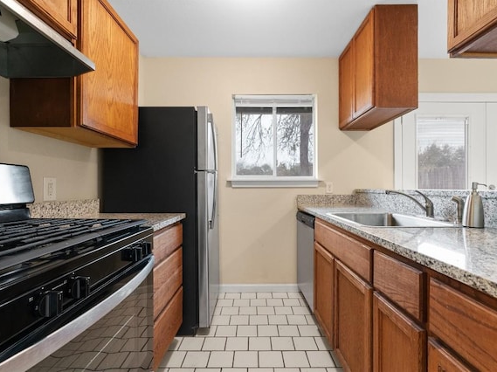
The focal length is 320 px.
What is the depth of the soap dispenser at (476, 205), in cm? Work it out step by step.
Edges: (475, 181), (473, 228)
True size ~ 20.3 cm
Size in pixels = sqrt((475 - 473)**2 + (228 - 181)**2) = 47 px
Depth = focal length * true size / size in pixels = 320 * 20.3 / 47 = 138.2 cm
